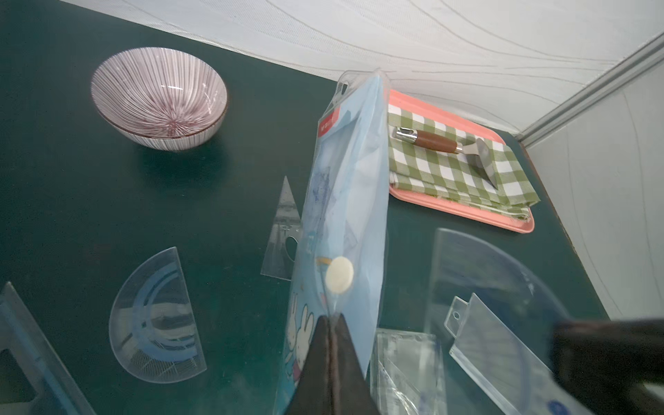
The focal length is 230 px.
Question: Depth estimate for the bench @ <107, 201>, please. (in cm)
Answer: about 22.2 cm

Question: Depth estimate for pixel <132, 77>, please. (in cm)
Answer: about 23.9 cm

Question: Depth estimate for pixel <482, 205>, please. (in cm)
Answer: about 39.2 cm

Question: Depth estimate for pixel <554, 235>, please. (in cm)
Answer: about 43.7 cm

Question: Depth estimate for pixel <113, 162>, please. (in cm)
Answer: about 23.8 cm

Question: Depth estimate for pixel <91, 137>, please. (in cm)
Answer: about 24.1 cm

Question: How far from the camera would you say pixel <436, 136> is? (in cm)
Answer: about 39.3 cm

